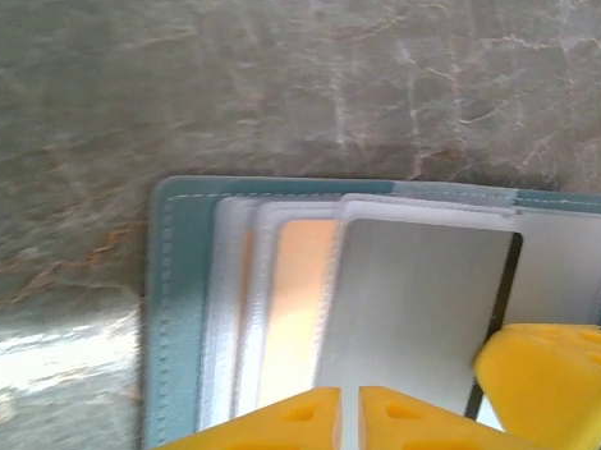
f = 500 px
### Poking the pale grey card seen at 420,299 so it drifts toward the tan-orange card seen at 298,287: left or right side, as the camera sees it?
Right

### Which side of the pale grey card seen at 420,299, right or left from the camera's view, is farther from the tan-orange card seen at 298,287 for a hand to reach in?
Right

